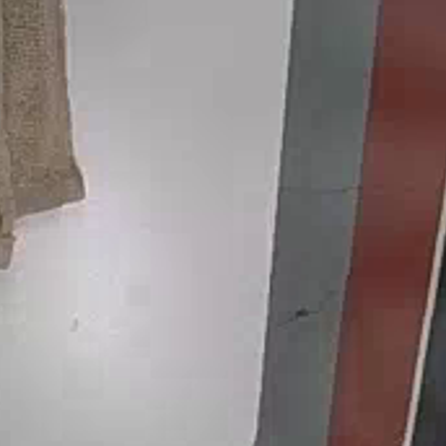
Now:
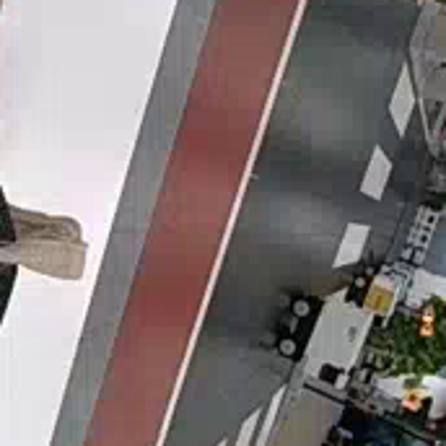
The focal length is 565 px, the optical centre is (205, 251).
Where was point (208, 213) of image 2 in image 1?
[423, 162]
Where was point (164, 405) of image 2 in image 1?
[409, 377]
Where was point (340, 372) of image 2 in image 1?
out of view
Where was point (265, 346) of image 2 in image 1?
out of view
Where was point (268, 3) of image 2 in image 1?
out of view
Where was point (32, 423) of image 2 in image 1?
[228, 363]
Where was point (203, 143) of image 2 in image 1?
[402, 85]
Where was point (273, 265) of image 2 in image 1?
out of view
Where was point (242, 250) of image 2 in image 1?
out of view
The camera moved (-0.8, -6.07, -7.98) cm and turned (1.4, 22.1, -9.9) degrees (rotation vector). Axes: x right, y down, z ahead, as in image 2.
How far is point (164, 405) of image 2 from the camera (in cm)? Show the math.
Match in image 1: (409, 377)
Lens distortion: small
Without the rotation = (409, 377) rotated by (-1.4, -22.1, 9.9) degrees = (160, 398)
Disparity in y = 398 - 405 = -7 px, too small to triangulate
Estimated depth: about 310.3 cm
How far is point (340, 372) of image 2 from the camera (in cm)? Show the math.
Match in image 1: out of view, so can't triangulate
Estimated depth: about 486.4 cm
